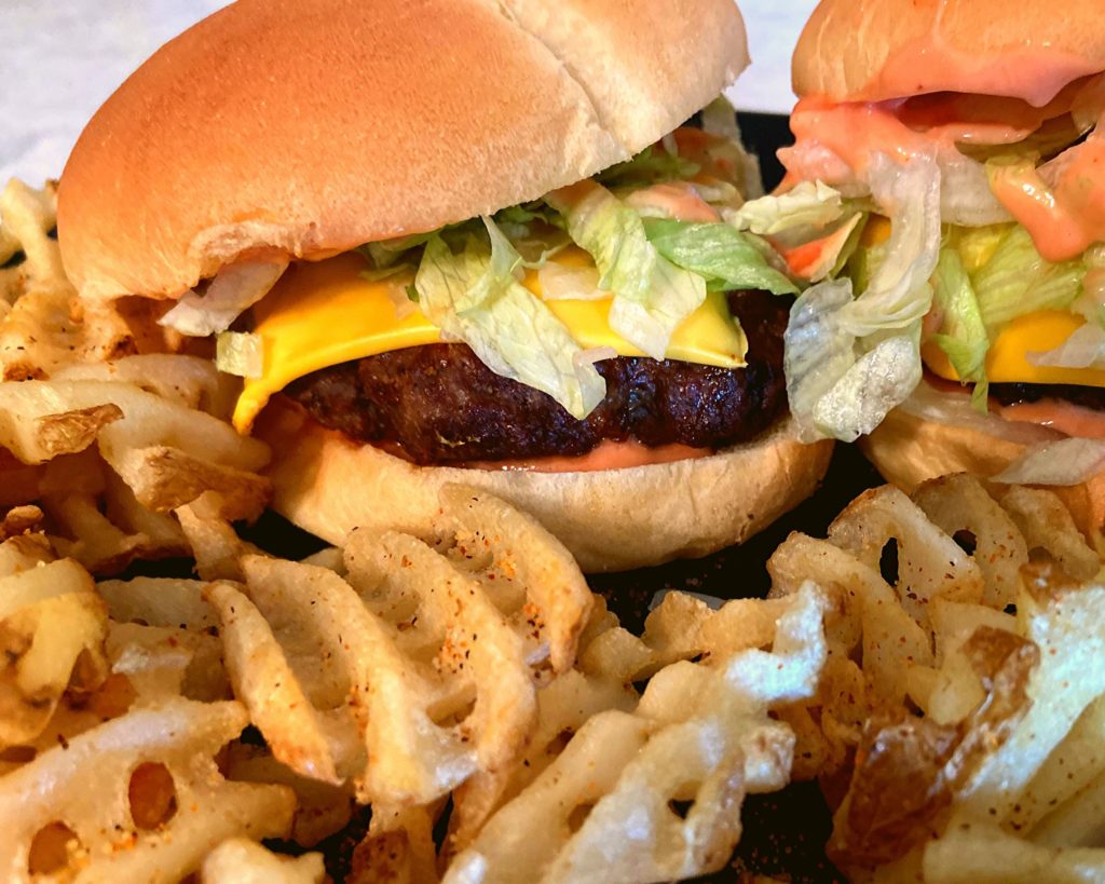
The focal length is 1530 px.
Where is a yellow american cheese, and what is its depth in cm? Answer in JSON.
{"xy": [371, 325], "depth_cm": 27.8}
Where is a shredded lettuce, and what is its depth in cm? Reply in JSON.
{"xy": [872, 323], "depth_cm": 28.5}
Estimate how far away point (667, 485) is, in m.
0.280
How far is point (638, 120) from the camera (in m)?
0.271
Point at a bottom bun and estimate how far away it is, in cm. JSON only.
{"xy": [557, 499], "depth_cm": 27.8}
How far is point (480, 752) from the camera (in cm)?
21.3
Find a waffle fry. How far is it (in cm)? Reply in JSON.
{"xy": [406, 650], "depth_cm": 22.7}
